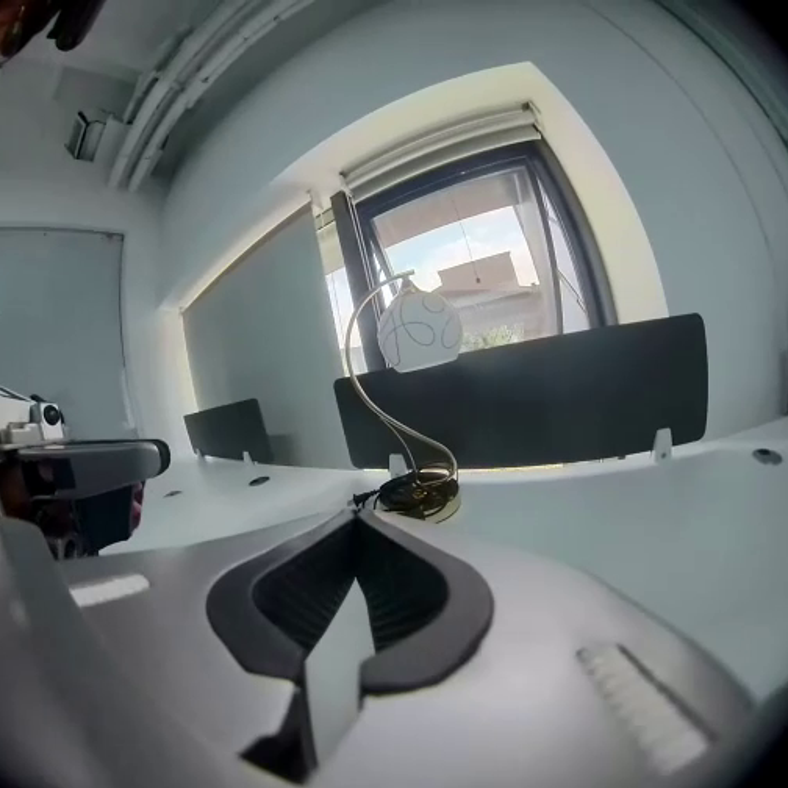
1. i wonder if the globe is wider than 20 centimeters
no
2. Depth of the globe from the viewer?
30.4 centimeters
